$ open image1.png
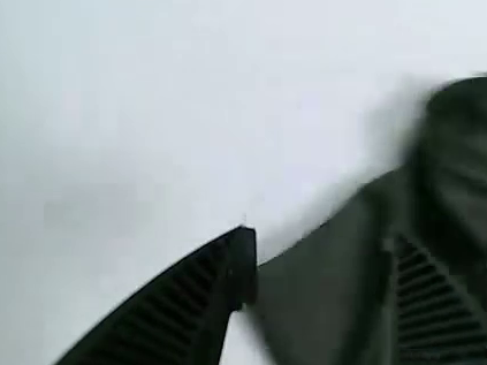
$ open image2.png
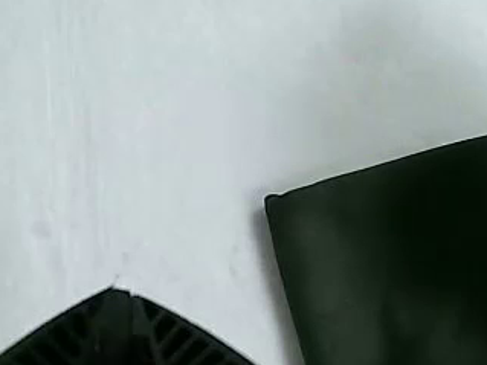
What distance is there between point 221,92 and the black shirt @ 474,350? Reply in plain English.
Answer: About 14.4 cm.
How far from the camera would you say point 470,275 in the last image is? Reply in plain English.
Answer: Estimated at 27.2 cm.
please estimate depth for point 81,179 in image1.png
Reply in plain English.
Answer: Approximately 28.8 cm.
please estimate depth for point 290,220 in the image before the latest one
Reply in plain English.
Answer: About 26.5 cm from the camera.
